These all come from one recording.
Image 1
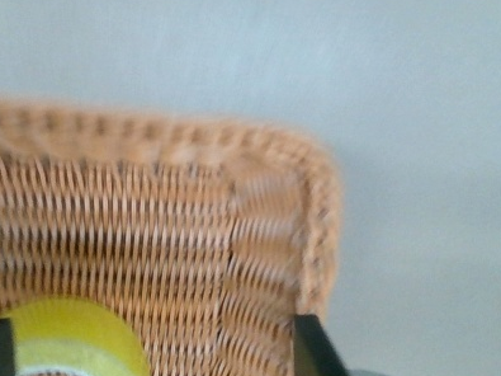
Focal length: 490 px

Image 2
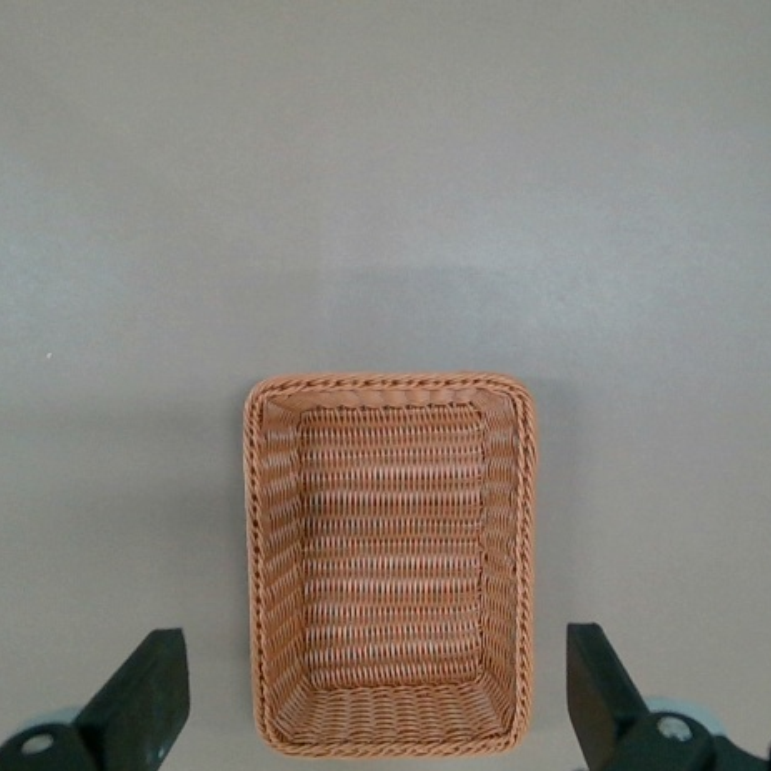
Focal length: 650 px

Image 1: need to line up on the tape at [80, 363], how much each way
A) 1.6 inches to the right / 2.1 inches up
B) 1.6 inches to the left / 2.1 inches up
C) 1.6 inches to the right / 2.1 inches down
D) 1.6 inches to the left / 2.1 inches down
D) 1.6 inches to the left / 2.1 inches down
